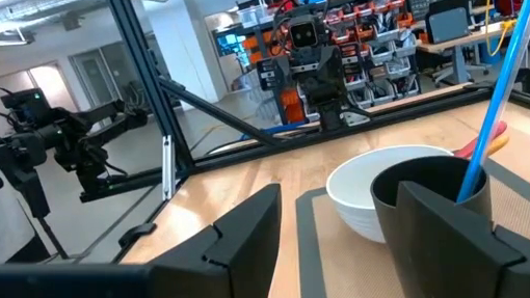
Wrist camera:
Please report the distance between the fingertips and the white bowl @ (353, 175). Reply in plain English.
Answer:
0.332 m, roughly.
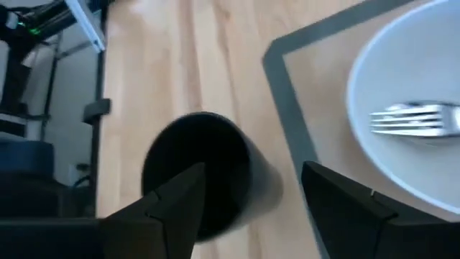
Please report the distance between the fingertips and the metal fork. Reply in plain English.
Answer:
0.168 m, roughly.
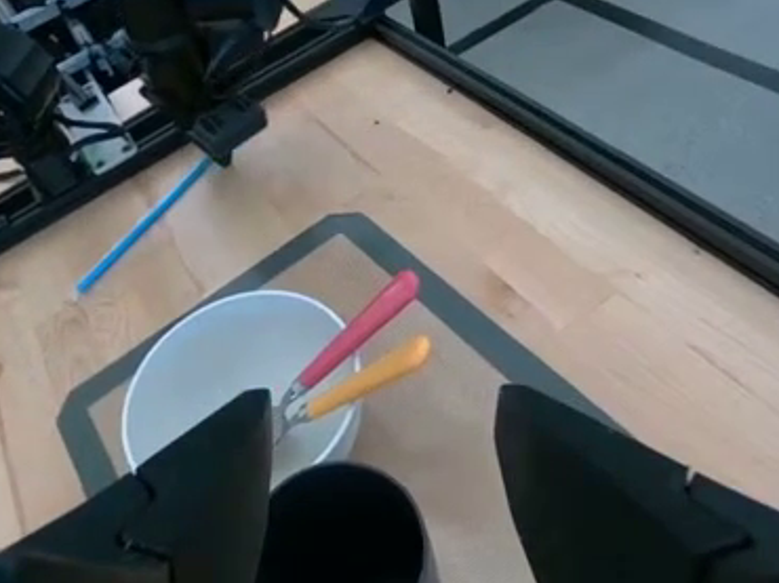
Please report the distance between the fingertips and the white bowl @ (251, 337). Reply in plain English.
Answer:
0.356 m, roughly.
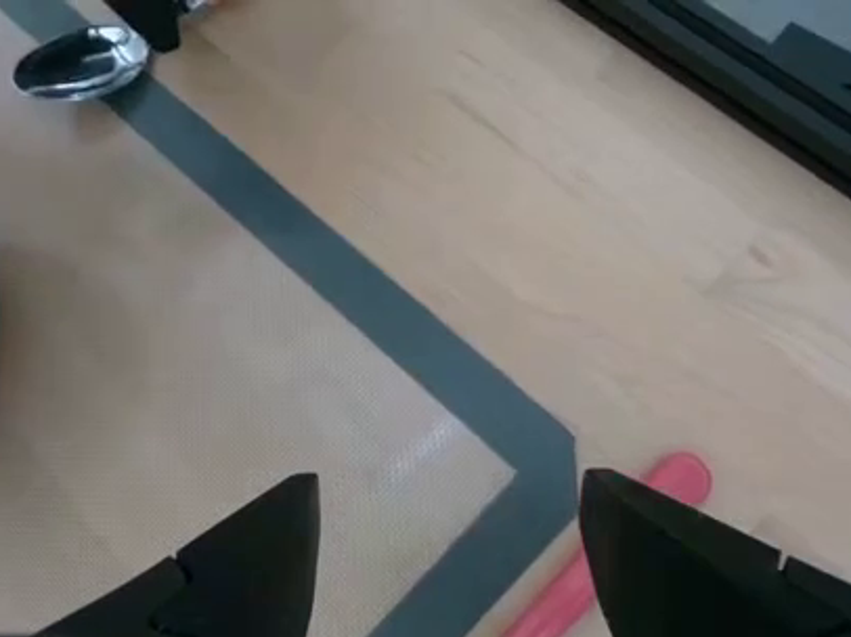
Please report the distance between the fingertips and the pink handle. Reply in plain English.
Answer:
0.164 m, roughly.
